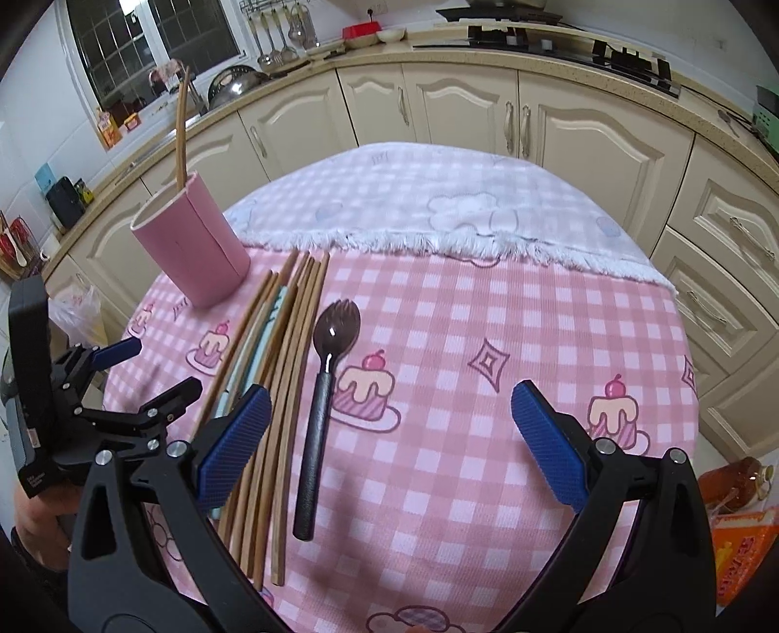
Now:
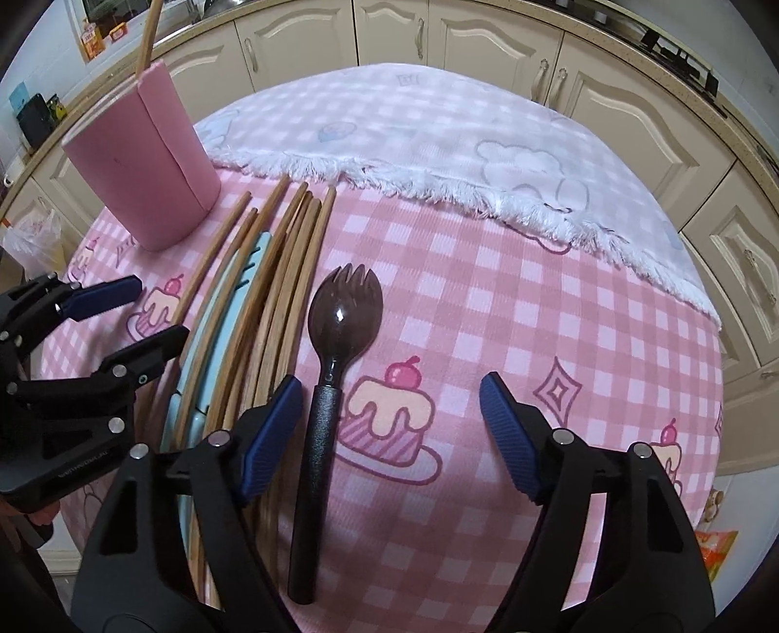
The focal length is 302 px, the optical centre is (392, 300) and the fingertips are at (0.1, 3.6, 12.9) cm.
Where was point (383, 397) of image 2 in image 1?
[361, 377]
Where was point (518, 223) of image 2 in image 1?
[454, 253]
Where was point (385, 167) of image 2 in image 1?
[361, 233]
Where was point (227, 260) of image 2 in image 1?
[258, 307]
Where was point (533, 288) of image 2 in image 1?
[466, 294]
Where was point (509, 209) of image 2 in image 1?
[445, 244]
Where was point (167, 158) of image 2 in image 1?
[211, 241]
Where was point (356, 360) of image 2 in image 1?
[344, 356]
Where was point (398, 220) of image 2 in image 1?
[370, 267]
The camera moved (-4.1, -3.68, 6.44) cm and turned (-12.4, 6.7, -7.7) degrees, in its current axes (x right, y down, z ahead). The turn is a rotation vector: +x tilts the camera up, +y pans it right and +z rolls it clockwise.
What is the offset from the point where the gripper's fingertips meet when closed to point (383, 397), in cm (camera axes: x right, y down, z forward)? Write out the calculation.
Match in image 1: (361, 377)
Lens distortion: small
Without the rotation = (361, 377) rotated by (12.4, -6.7, 7.7) degrees = (320, 304)
Shift in y = 304 − 397 = -93 px
Pixels from centre = 304 − 300 = 4 px
Depth = (focal length × move down − pixels from centre × move ahead) ÷ shift = (302 × (-3.68) − 4 × 6.44) ÷ (-93) = (-1111.36 − 25.76) ÷ (-93) = -1137.12 ÷ (-93) = 12.2 cm
Right of the camera ≈ -0.4 cm
Down from the camera ≈ 4.1 cm
From the fingertips = (right, down, depth) − fingertips = (-0.4, 4.1, 12.2) − (0.1, 3.6, 12.9) = (-0.5, 0.5, -0.7) cm
Would closing now pinch that exact spot? yes
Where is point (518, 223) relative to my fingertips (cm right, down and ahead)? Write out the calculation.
Match in image 1: (454, 253)
Lens distortion: too large to triangulate
Depth by eye ≈ 15.4 cm
Right of the camera ≈ 7.0 cm
Down from the camera ≈ -4.2 cm
From the fingertips = (right, down, depth) − fingertips = (7.0, -4.2, 15.4) − (0.1, 3.6, 12.9) = (6.9, -7.8, 2.5) cm
Would closing now pinch that exact spot? no
